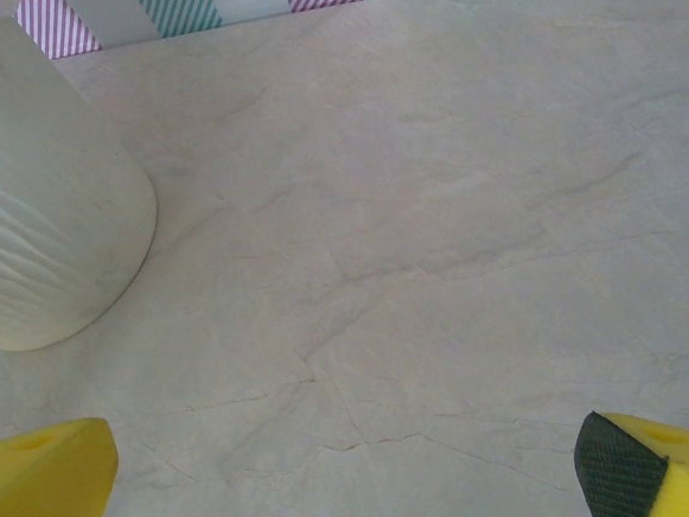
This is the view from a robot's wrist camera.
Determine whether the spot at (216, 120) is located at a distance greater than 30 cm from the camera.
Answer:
yes
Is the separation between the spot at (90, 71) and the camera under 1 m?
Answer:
yes
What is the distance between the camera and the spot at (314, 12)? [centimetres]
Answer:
53.2
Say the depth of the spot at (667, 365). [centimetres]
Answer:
28.4
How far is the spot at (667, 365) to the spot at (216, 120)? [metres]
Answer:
0.443
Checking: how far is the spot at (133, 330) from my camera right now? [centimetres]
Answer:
39.1
